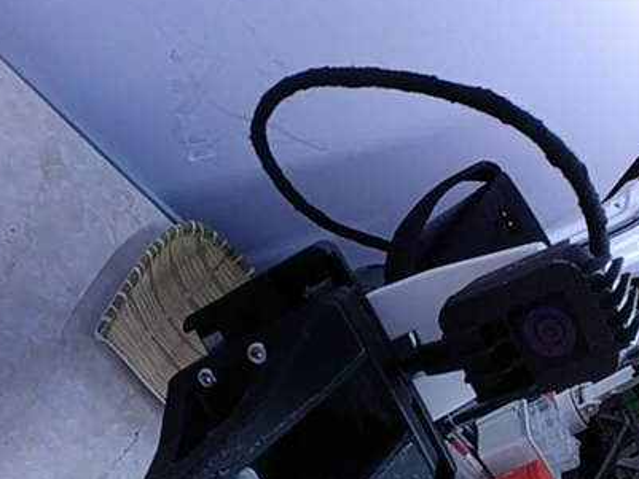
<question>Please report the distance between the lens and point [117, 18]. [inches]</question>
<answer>21.8 in or so.</answer>
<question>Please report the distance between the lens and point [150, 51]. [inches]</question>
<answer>22.5 in or so.</answer>
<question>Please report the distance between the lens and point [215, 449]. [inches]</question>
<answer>4.7 in or so.</answer>
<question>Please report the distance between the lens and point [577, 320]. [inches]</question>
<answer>5.2 in or so.</answer>
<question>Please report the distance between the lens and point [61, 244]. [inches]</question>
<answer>16.8 in or so.</answer>
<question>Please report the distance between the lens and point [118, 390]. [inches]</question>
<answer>15.2 in or so.</answer>
